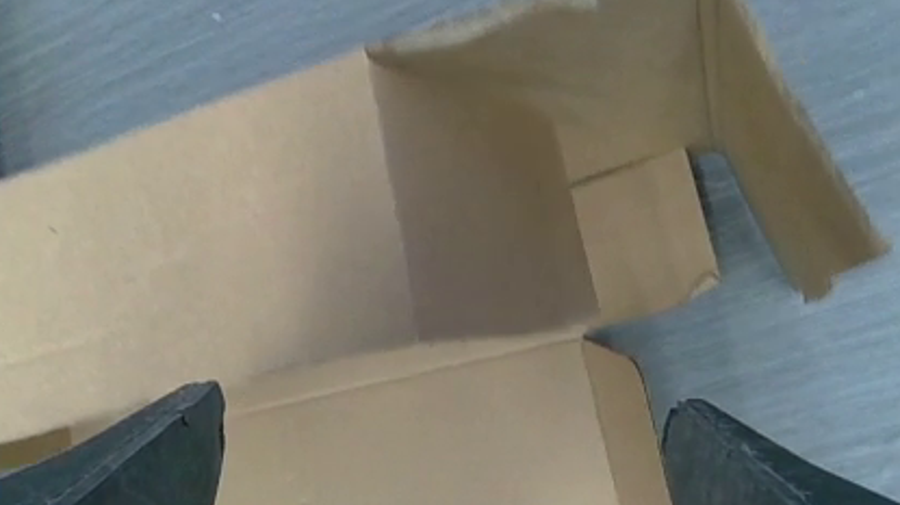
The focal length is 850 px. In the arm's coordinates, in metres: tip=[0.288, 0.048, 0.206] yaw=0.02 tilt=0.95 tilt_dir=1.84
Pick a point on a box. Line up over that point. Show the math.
Box: pixel (480, 176)
Going straight down, the gripper lands at: (605, 371)
Error right in the picture ≈ -0.009 m
Error up in the picture ≈ 0.051 m
Picture right, in the arm's axes = (cos(yaw), sin(yaw)) = (cos(0.02), sin(0.02)) = (1.000, 0.020)
Picture up, in the arm's axes = (-sin(yaw), cos(yaw)) = (-0.020, 1.000)
Move = error right · picture right + error up · picture up = -0.009 · (1.000, 0.020) + 0.051 · (-0.020, 1.000) = (-0.010, 0.051) m
Goal = tip + move = (0.288, 0.048) + (-0.010, 0.051) = (0.278, 0.099) m
Distance to move = √((-0.010)² + 0.051²) = 0.052 m
Lined up before the move (within 0.02 m)? 0.052 ≥ 0.02, so no
